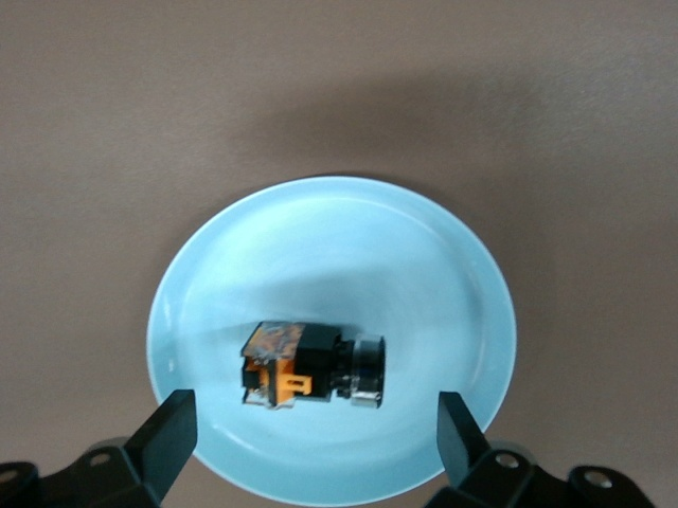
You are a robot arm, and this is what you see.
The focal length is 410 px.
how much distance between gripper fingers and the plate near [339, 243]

around 3.2 inches

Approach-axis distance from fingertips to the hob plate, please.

I can't spot any hob plate.

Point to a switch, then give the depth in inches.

[313, 365], 7.3 inches

